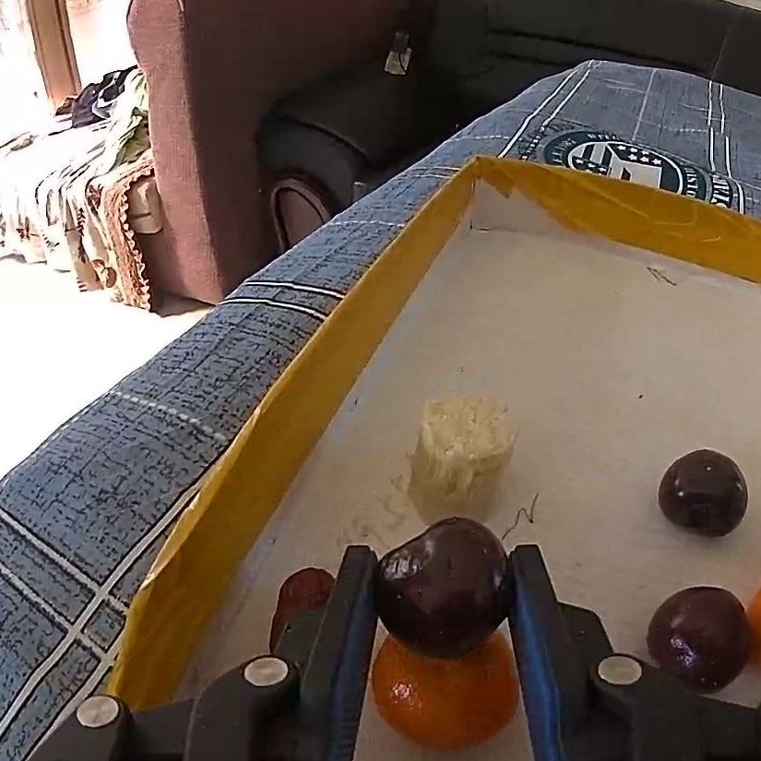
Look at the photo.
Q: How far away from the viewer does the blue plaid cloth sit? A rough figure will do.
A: 5 inches, roughly.
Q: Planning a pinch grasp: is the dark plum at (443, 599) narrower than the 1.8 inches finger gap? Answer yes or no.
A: yes
